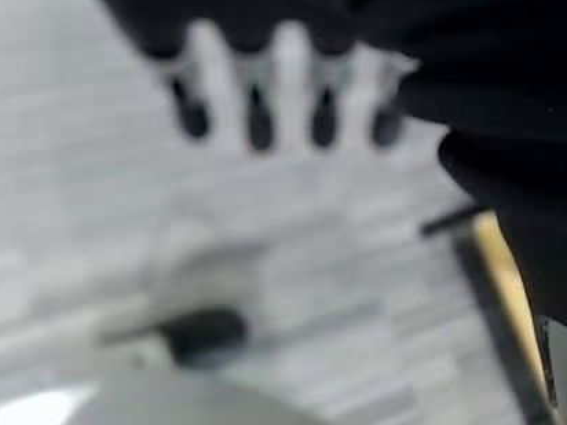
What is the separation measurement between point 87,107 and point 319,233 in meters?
0.345

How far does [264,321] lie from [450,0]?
1.632ft

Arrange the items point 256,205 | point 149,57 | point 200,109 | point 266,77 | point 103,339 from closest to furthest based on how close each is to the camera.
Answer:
point 149,57 → point 266,77 → point 200,109 → point 103,339 → point 256,205

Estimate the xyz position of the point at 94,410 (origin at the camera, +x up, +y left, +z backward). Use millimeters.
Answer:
(-83, 78, -185)

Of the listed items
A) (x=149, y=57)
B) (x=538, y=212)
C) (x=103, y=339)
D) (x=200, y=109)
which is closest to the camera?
(x=538, y=212)

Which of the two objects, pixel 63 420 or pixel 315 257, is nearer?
pixel 63 420

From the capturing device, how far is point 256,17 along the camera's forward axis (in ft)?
0.345

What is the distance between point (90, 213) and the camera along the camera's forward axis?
0.535m

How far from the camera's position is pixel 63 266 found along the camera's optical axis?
0.512 metres

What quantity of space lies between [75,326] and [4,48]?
386 mm

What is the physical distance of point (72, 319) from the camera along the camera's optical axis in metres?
0.494

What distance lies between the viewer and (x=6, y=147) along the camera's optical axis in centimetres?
55.1

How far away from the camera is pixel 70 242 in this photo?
1.714 feet

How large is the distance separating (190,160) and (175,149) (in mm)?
24

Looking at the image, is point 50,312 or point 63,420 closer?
point 63,420

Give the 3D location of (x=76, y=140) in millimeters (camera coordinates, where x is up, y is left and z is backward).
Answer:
(90, 259, -564)

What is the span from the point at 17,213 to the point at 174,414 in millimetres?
476

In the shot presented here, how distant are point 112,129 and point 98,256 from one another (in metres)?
0.167

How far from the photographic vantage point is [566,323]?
4.03 inches

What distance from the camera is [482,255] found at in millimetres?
609

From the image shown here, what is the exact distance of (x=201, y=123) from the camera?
18.3 cm

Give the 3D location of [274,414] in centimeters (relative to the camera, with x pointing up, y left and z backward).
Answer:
(-6.2, 0.3, -13.1)

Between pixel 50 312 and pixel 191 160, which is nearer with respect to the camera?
pixel 50 312
